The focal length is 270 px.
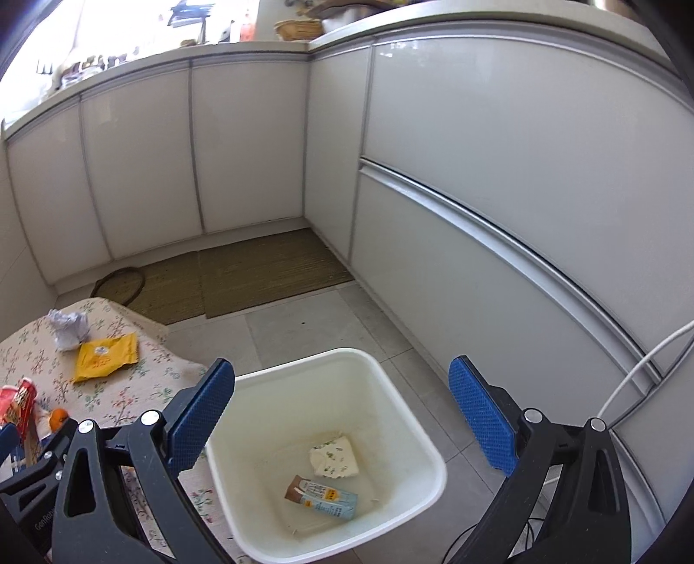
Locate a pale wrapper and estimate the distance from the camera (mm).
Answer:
(333, 458), 404 mm

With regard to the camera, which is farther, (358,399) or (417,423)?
(358,399)

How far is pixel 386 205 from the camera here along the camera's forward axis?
56.1 cm

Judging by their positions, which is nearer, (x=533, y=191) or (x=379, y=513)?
(x=533, y=191)

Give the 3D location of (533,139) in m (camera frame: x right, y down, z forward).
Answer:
(0.244, -0.187, 0.237)

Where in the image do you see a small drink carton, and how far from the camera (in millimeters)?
(323,500), 330 millimeters

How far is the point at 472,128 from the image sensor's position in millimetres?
315

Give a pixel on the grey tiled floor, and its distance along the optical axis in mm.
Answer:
(312,321), 729 mm

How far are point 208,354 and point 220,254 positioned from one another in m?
0.461

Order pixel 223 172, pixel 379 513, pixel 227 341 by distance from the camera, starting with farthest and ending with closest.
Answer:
pixel 223 172
pixel 227 341
pixel 379 513

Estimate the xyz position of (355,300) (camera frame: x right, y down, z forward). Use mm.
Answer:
(41, 41, 810)

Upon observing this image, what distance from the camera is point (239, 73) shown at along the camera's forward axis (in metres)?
0.599

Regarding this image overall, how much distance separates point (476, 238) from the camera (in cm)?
36.9

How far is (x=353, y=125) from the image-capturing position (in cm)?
58.2

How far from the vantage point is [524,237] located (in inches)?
11.66

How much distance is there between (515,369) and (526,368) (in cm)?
2.1

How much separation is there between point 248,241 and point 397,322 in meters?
0.680

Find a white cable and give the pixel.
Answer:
[641,363]

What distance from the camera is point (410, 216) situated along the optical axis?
0.500m

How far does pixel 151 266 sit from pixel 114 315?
2.079 feet

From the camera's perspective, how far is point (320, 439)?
0.429 metres
